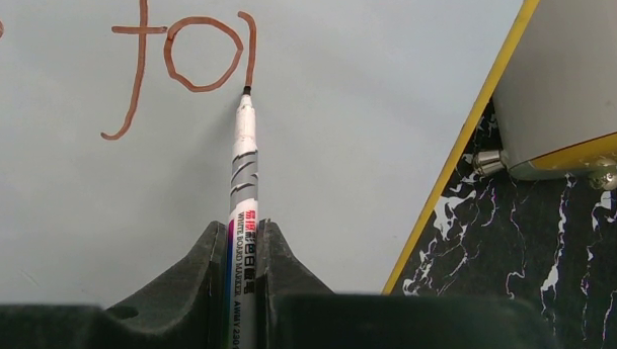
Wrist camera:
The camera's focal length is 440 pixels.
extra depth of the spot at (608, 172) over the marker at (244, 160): 232mm.
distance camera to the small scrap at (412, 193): Not in frame.
